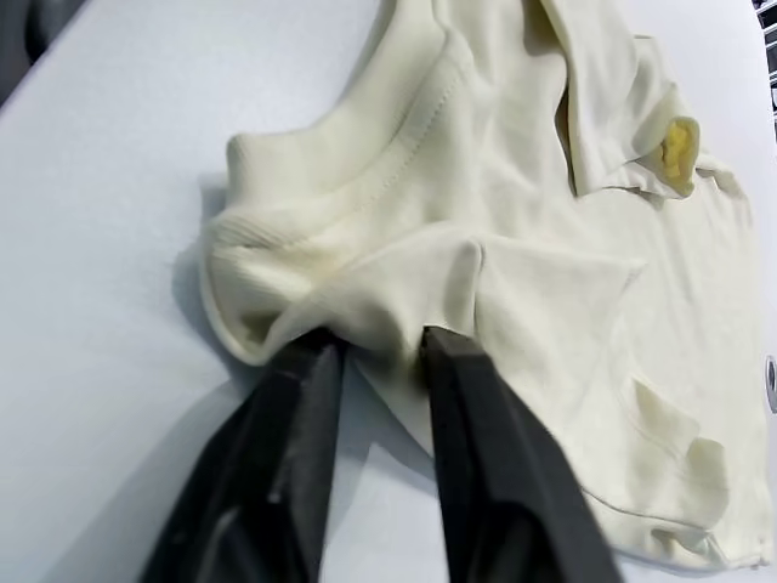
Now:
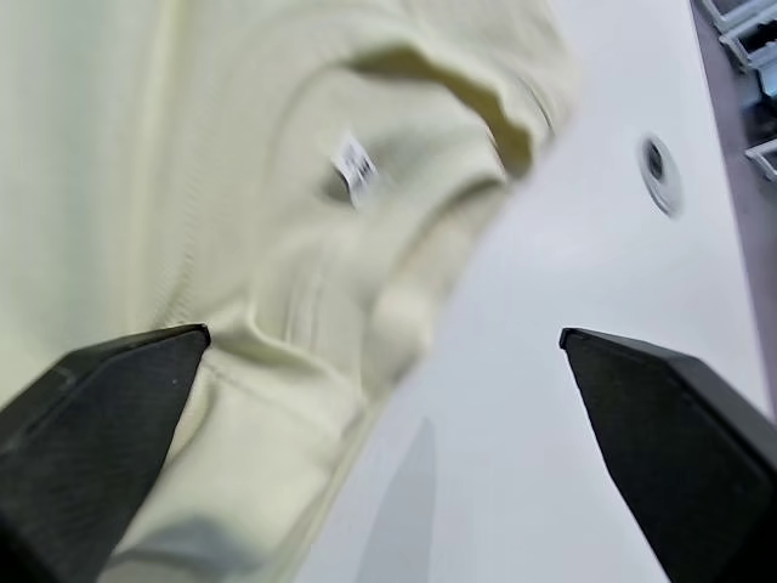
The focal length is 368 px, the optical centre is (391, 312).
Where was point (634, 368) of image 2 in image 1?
on the gripper
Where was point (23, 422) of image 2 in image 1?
on the gripper
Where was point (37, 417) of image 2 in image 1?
on the gripper
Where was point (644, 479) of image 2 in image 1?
on the gripper
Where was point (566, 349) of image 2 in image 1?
on the gripper
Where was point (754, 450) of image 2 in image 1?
on the gripper
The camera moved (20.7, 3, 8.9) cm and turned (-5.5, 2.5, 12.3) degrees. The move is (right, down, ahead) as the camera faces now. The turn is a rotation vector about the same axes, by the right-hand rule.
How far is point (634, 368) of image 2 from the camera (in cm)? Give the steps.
Same point in image 1: it moves with the camera, so can't triangulate
Depth by eye ≈ 7.1 cm
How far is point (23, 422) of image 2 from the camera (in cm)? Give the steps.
Same point in image 1: it moves with the camera, so can't triangulate
Depth by eye ≈ 5.0 cm
